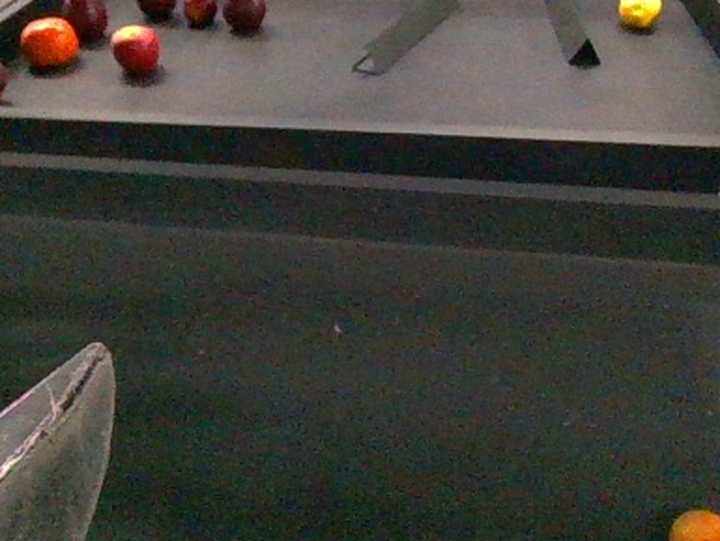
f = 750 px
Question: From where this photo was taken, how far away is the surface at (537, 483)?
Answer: 22.4 inches, roughly.

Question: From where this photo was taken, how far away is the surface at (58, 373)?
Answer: 3.4 inches, roughly.

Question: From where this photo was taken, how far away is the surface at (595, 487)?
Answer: 22.2 inches, roughly.

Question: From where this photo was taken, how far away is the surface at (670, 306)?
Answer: 28.4 inches, roughly.

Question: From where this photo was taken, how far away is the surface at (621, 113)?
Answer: 40.2 inches, roughly.

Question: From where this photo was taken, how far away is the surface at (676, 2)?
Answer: 54.8 inches, roughly.

